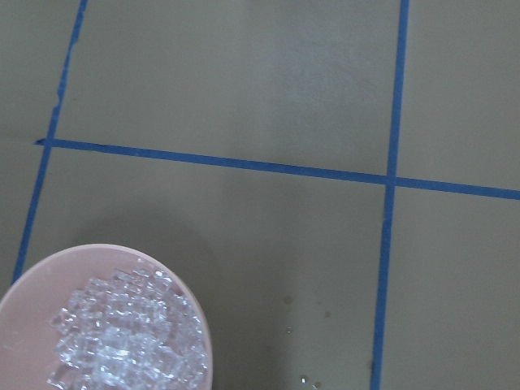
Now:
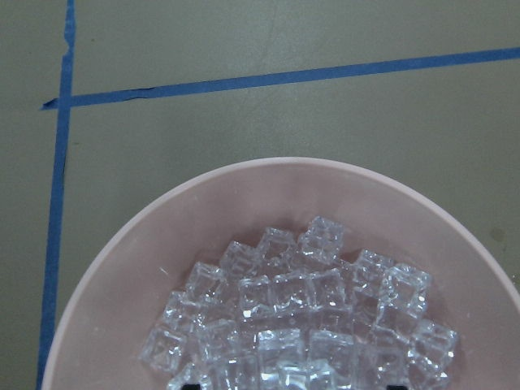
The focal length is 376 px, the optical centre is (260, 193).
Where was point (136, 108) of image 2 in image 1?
[91, 157]
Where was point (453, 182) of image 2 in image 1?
[274, 258]
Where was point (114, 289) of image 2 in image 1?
[32, 289]
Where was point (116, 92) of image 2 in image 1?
[82, 142]
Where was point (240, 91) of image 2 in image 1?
[159, 161]
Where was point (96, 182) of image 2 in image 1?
[57, 203]
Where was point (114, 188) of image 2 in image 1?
[67, 210]
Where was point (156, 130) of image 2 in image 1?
[100, 176]
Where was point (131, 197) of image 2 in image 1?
[75, 218]
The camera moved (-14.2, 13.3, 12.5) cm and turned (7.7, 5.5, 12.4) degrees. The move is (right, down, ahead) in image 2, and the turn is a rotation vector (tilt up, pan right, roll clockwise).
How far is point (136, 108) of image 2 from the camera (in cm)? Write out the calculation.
Same point in image 1: (91, 157)
Lens distortion: small
Corrected for the turn = (91, 157) rotated by (-7.7, -5.5, -12.4) degrees = (47, 250)
Disparity in y = 250 - 108 = 142 px
Pixels from centre = 250 - 193 = 57 px
Depth = (focal length * move down - pixels from centre * move ahead) / disparity = (376 * 13.3 - 57 * 12.5) / 142 = (5000.8 - 712.5) / 142 = 4288.3 / 142 = 30.2 cm
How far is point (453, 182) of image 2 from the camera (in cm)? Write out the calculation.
Same point in image 1: (274, 258)
Lens distortion: small
Corrected for the turn = (274, 258) rotated by (-7.7, -5.5, -12.4) degrees = (258, 310)
Disparity in x = 258 - 453 = -195 px
Pixels from centre = 258 - 260 = -2 px
Depth = (focal length * move right - pixels from centre * move ahead) / disparity = (376 * (-14.2) - (-2) * 12.5) / (-195) = (-5339.2 - (-25)) / (-195) = -5314.2 / (-195) = 27.3 cm
